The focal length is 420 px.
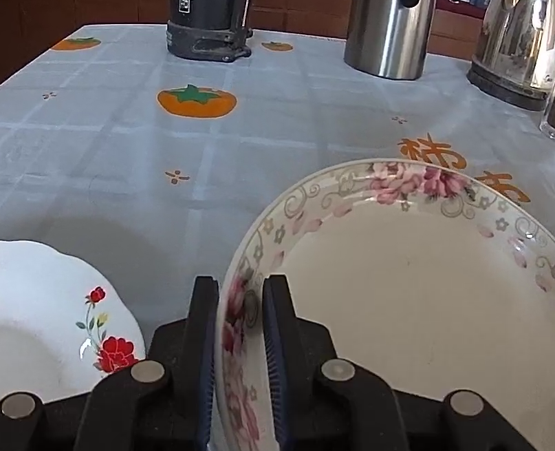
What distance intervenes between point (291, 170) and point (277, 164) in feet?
0.046

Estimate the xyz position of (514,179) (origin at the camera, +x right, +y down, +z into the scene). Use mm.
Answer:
(247, -41, 389)

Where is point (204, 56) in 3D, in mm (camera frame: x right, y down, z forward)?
(-100, -236, 554)

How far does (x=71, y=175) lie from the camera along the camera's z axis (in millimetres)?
312

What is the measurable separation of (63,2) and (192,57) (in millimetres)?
1994

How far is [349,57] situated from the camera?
2.014 ft

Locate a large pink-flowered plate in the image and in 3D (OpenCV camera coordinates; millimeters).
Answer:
[425, 311], at (57, 33, 153)

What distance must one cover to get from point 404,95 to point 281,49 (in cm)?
22.6

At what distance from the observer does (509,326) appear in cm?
15.5

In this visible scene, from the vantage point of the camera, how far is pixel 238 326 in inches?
4.59

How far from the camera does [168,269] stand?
0.819 ft

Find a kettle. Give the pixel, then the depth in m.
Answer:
[521,29], 0.546 m

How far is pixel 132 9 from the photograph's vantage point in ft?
6.491

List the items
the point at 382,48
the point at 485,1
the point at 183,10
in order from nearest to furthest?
the point at 183,10 → the point at 382,48 → the point at 485,1

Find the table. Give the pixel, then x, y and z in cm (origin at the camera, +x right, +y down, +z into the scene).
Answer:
(109, 146), at (-15.0, -6.9, 35.2)

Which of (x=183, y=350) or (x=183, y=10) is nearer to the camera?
(x=183, y=350)

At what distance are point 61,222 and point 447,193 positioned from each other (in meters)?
0.243

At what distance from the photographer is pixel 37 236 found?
0.253 metres

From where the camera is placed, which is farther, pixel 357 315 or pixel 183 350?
pixel 357 315

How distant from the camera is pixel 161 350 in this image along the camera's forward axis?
8.9 centimetres
